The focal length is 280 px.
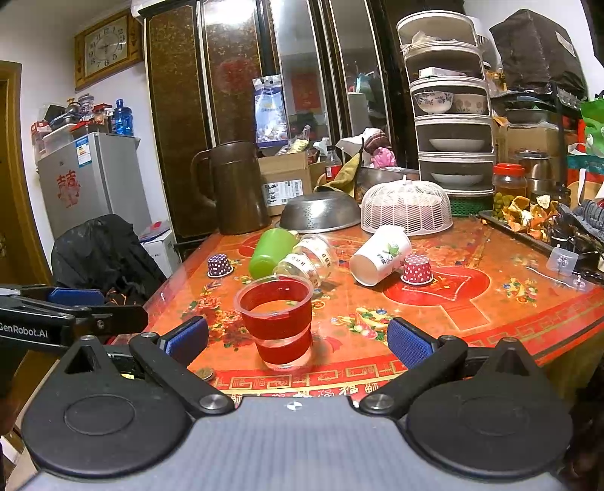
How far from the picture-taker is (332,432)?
48 mm

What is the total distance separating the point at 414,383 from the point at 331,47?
4.923 ft

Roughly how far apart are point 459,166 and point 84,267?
1.396 metres

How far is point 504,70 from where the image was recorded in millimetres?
738

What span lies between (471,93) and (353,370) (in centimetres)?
69.8

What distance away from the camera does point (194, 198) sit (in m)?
1.334

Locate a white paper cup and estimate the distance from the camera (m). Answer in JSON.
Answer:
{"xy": [380, 255], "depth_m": 0.363}

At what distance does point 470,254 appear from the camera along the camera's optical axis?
42.7 cm

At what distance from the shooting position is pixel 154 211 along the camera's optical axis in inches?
71.53

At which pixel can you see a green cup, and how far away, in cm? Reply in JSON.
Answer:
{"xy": [271, 252], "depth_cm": 41.5}

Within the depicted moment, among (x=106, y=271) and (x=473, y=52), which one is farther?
(x=106, y=271)

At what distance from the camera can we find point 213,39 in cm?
106.5

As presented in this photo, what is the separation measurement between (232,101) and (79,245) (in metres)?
0.966

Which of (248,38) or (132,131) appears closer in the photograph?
(248,38)

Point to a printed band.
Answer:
(308,261)

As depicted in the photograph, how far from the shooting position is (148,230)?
4.886 feet

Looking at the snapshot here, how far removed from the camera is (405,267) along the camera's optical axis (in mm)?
375

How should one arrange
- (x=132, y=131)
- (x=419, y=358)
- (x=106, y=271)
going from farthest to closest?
(x=132, y=131)
(x=106, y=271)
(x=419, y=358)

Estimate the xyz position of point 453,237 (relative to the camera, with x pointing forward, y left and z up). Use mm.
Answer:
(515, -320, 31)

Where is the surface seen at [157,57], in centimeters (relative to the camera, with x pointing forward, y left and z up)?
(105.7, 72.2, 100.6)
